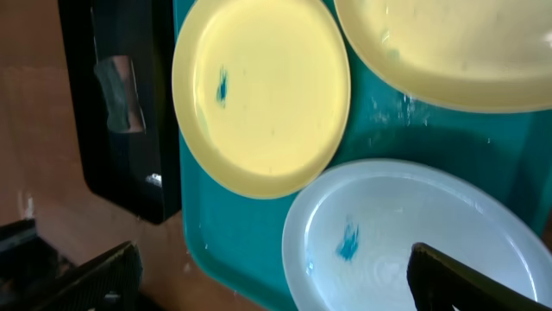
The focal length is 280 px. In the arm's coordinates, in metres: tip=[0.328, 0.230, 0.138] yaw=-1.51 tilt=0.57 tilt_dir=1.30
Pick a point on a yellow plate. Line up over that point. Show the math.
Yellow plate: at (261, 80)
Going straight down, the gripper lands at: (366, 166)
Gap right in the image ~ -0.101 m
Gap up in the image ~ 0.059 m
Image right, in the arm's axes = (cos(yaw), sin(yaw)) = (cos(-1.51), sin(-1.51)) = (0.061, -0.998)
Image up, in the arm's axes = (-sin(yaw), cos(yaw)) = (0.998, 0.061)
Move = gap right * image right + gap up * image up = -0.101 * (0.061, -0.998) + 0.059 * (0.998, 0.061) = (0.053, 0.104) m
Target = tip + move = (0.328, 0.230) + (0.053, 0.104) = (0.381, 0.334) m
Distance to move = sqrt(0.053**2 + 0.104**2) = 0.117 m
Lined up to begin with (within 0.02 m)? 0.117 >= 0.02, so no
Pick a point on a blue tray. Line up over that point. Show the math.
Blue tray: at (492, 148)
Going straight down, the gripper lands at: (366, 166)
Gap right in the image ~ 0.070 m
Gap up in the image ~ 0.020 m
Image right, in the arm's axes = (cos(yaw), sin(yaw)) = (cos(-1.51), sin(-1.51)) = (0.061, -0.998)
Image up, in the arm's axes = (-sin(yaw), cos(yaw)) = (0.998, 0.061)
Move = gap right * image right + gap up * image up = 0.070 * (0.061, -0.998) + 0.020 * (0.998, 0.061) = (0.024, -0.069) m
Target = tip + move = (0.328, 0.230) + (0.024, -0.069) = (0.352, 0.161) m
Distance to move = sqrt(0.024**2 + (-0.069)**2) = 0.073 m
Lined up to begin with (within 0.02 m)? 0.073 >= 0.02, so no
